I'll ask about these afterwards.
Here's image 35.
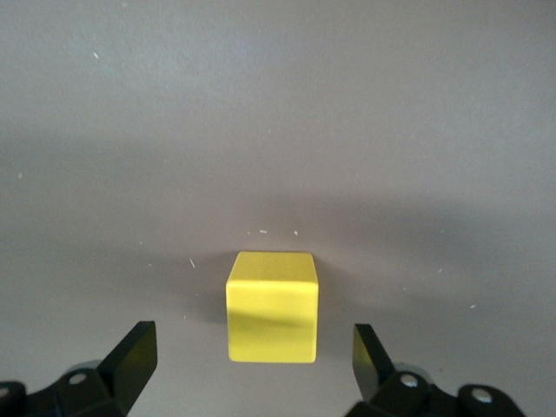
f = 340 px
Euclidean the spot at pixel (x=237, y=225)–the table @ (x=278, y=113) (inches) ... 3.0
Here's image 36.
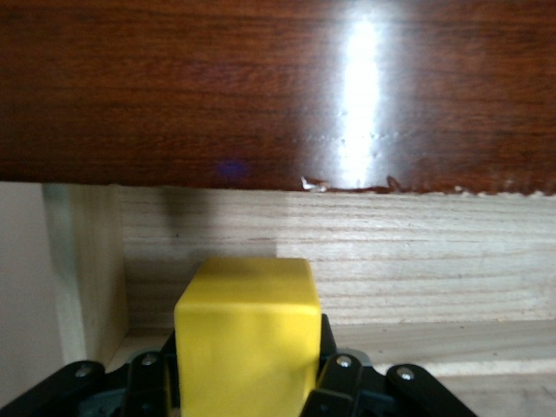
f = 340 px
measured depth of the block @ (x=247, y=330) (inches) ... 4.5
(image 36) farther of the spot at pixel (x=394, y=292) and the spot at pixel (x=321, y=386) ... spot at pixel (x=394, y=292)
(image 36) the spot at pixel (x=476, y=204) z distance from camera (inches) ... 8.0
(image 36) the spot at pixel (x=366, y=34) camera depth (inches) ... 3.8
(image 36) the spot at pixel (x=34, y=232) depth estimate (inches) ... 7.3
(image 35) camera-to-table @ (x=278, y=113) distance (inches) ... 8.1
